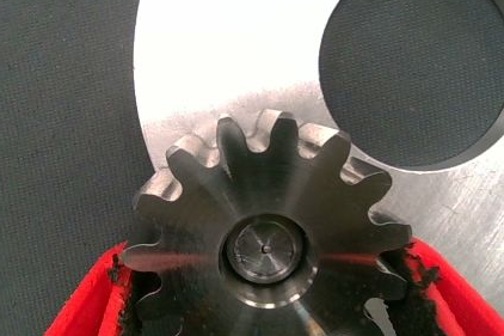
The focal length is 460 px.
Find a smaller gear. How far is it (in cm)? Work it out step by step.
Location: (270, 294)
Opposite edges: (138, 303), (369, 212)
Size in pixels = √((369 - 138)² + (303 - 212)²) = 248 px
Physical size ≈ 4.2 cm
Distance = focal length · physical size / size in pixels = 460 · 4.2 / 248 = 7.8 cm
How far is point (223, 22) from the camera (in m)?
0.104
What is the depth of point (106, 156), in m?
0.114
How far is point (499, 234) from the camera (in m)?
0.110
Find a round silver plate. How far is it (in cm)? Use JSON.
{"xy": [231, 30], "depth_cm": 10.4}
